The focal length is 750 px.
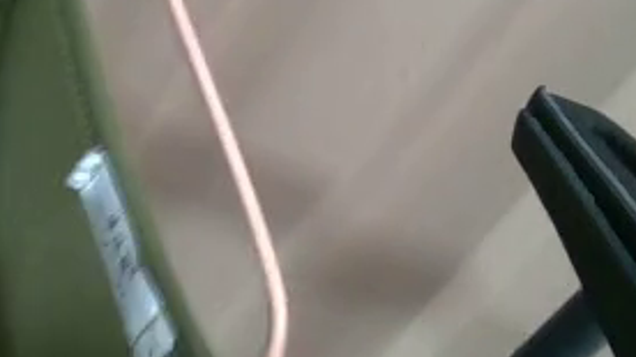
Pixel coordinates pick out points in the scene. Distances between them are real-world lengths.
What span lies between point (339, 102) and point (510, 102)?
11.4 cm

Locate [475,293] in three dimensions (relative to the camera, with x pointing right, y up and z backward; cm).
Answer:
(12.1, -9.0, -62.2)

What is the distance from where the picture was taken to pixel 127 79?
1.509ft

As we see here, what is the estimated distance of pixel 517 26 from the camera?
483mm

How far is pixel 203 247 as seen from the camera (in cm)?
54.9

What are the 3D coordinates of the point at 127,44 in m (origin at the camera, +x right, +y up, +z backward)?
(-0.117, 0.082, -0.447)

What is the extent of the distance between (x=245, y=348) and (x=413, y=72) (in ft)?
0.896

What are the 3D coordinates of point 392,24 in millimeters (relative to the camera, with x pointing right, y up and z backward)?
(44, 94, -466)

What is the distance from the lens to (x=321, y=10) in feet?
1.480

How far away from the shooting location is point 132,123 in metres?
0.480

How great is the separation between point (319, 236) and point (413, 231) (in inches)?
2.75

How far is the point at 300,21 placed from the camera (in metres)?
0.453

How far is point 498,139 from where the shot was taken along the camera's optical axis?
21.01 inches

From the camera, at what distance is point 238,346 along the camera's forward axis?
2.025ft

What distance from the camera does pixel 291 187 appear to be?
0.525 m
